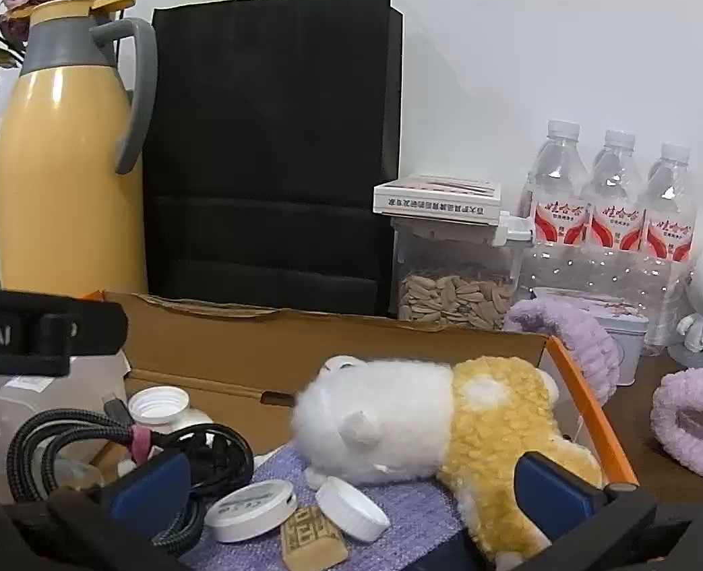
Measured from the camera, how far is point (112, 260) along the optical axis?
381mm

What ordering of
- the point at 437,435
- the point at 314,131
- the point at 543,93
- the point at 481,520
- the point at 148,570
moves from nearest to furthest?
the point at 148,570
the point at 481,520
the point at 437,435
the point at 314,131
the point at 543,93

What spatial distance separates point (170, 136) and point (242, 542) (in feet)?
1.350

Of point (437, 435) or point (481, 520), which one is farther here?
point (437, 435)

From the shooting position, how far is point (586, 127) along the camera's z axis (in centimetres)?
47.6

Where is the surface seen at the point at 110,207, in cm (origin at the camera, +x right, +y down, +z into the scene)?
(-19.4, -6.6, 36.9)

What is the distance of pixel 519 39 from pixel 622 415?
1.268 feet

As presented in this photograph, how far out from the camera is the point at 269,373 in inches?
13.68

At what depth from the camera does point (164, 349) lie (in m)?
0.357

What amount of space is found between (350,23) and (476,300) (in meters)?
0.263

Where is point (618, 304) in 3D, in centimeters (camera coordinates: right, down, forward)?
(25.1, 1.3, 42.5)

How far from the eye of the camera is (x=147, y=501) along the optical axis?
99mm

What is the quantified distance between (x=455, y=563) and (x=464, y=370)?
0.281 feet

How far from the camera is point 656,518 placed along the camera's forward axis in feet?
0.240

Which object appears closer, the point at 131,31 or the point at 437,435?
the point at 437,435

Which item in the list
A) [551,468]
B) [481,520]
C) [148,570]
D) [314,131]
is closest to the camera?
[148,570]

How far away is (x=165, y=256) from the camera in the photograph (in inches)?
19.44

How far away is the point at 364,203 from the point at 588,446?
286 mm

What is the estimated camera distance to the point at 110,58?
1.193 feet

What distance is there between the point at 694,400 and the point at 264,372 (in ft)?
0.992

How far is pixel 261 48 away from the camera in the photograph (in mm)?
427

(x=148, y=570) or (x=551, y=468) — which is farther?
(x=551, y=468)

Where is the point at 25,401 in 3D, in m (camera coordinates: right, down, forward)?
(-0.165, 0.054, 0.210)
